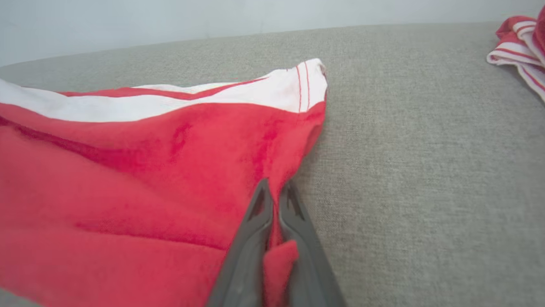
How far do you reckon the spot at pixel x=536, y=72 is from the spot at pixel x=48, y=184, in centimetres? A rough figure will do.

about 33 centimetres

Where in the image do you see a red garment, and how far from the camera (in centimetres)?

x=119, y=179, 15 centimetres

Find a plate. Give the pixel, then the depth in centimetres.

I don't see any plate in this image.

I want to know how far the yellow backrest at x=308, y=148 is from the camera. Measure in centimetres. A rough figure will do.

This photo doesn't show any yellow backrest.

